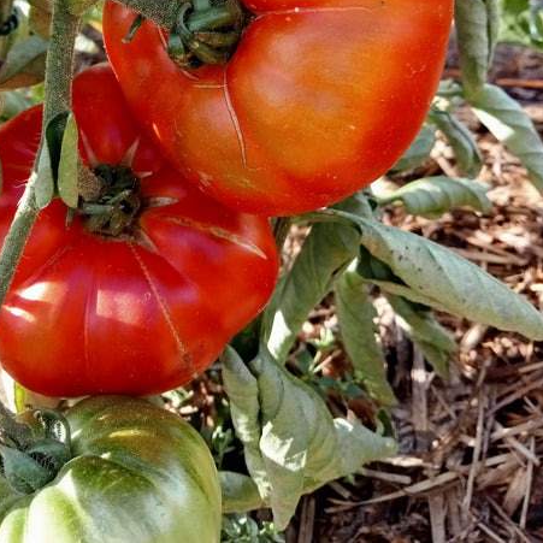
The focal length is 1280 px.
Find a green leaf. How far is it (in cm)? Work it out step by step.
Position in the image: (291, 434)
Edge pixels: (222, 356), (337, 477)
Span in pixels = √((337 − 222)² + (477 − 356)²) = 167 px
True span ≈ 5.3 cm
Distance = focal length × true span / span in pixels = 1280 × 5.3 / 167 = 40.6 cm
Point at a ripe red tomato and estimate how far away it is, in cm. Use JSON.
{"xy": [302, 27], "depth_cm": 30.0}
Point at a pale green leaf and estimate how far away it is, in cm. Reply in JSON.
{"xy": [443, 279], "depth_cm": 40.7}
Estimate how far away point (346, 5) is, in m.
0.297
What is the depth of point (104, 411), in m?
0.360
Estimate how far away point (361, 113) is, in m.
0.300
